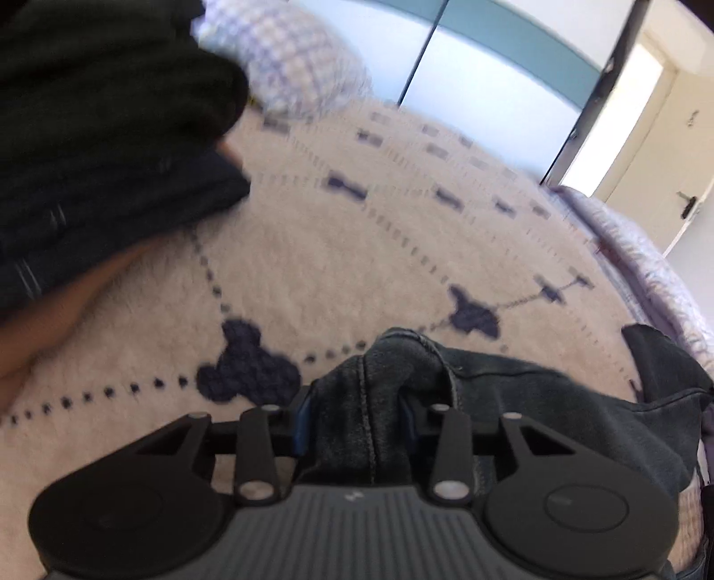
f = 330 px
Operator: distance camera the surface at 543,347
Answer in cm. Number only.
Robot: 30.3
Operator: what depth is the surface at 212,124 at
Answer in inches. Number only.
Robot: 6.1
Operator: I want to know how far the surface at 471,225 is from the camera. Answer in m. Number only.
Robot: 0.468
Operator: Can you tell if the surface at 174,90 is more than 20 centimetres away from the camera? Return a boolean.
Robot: False
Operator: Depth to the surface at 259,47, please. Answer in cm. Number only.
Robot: 46.4
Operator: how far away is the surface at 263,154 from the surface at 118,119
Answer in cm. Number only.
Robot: 31.6
